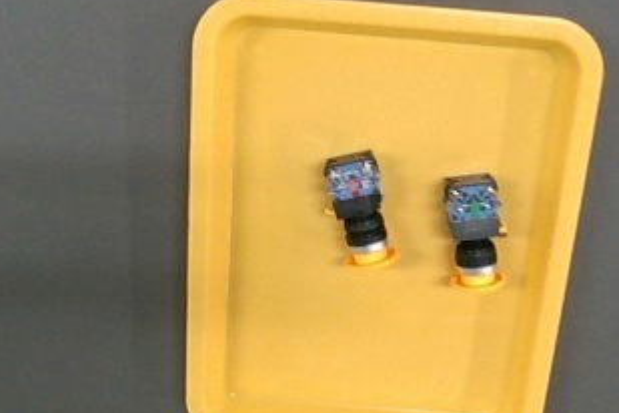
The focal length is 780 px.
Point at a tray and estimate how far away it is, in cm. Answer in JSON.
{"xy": [313, 355], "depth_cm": 59.3}
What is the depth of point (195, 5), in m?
0.52
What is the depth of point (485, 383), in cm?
59.4
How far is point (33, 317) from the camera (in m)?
0.59
